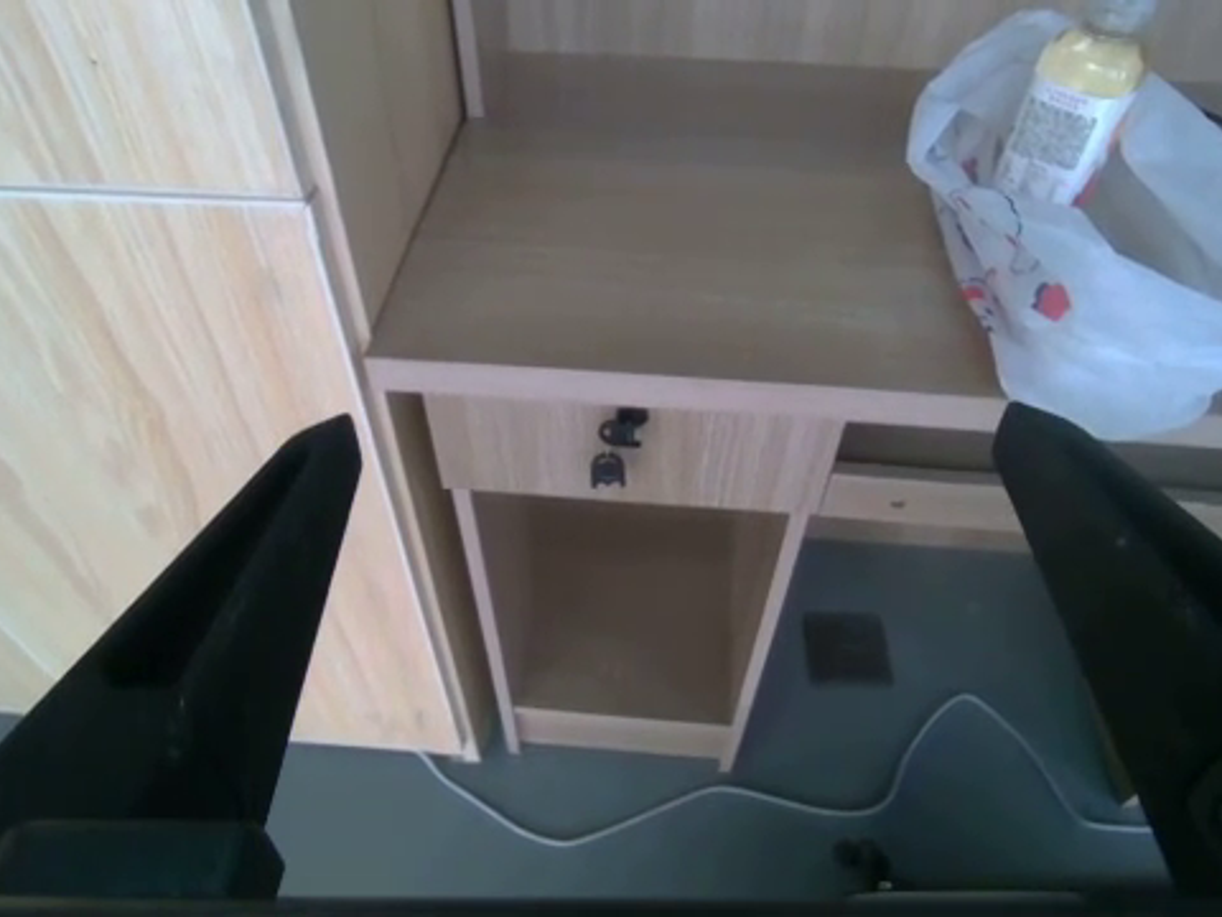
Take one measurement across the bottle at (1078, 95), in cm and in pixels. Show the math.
Real size ≈ 5.8 cm
Edges: (1034, 75), (1122, 116)
Size in the image = sqrt((1122 - 1034)^2 + (116 - 75)^2) = 97 px
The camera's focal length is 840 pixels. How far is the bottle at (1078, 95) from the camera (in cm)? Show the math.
Distance from the camera = focal length * real size / size in the image = 840 * 5.8 / 97 = 50.2 cm
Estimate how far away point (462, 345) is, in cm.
51.7
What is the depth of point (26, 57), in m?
0.383
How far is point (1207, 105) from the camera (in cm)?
72.7
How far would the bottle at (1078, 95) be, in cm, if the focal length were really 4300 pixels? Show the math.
Distance from the camera = focal length * real size / size in the image = 4300 * 5.8 / 97 = 257.1 cm
